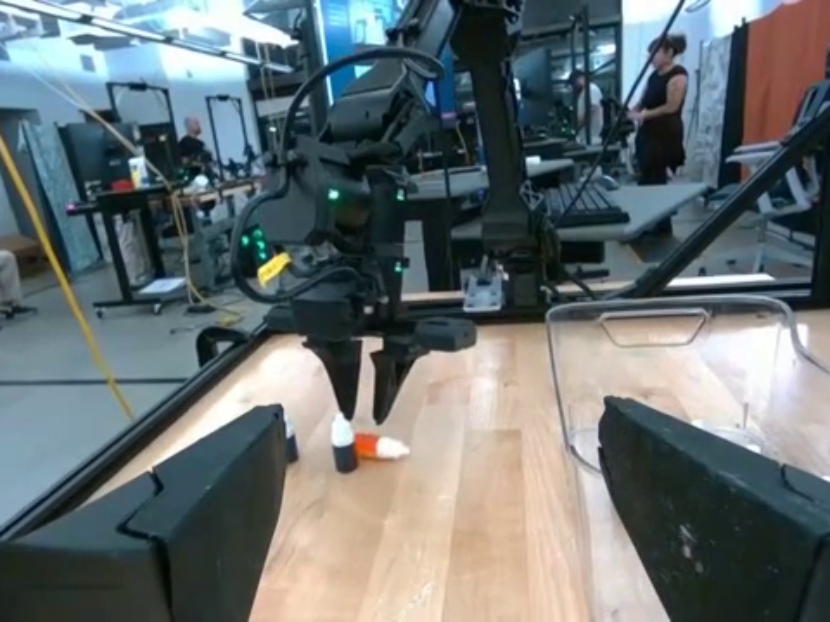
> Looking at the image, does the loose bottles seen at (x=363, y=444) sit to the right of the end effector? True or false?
False
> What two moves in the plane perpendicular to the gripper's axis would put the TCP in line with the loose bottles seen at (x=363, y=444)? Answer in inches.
1.2 left, then 8.1 down
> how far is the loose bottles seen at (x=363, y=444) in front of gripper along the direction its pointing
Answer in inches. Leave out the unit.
12.2
